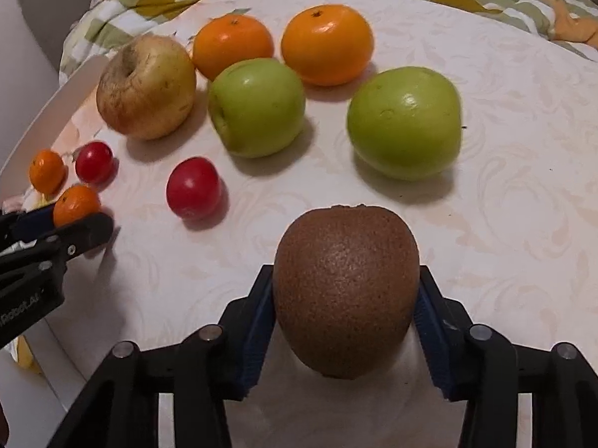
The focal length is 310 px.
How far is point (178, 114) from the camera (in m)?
0.170
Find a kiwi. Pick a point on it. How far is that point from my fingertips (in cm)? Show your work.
Where the fingertips would meet: at (346, 281), depth ≈ 12.9 cm
Kiwi: at (346, 269), depth ≈ 9.3 cm
Ahead = object depth - fingertip depth = 9.3 - 12.9 = -3.6 cm
Right of the fingertips ≈ 0.0 cm
Down from the fingertips ≈ -1.4 cm
Distance = √(ahead² + right² + down²) = √((-3.6)² + 0.0² + (-1.4)²) = 3.9 cm
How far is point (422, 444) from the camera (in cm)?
9.1
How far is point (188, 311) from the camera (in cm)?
12.6
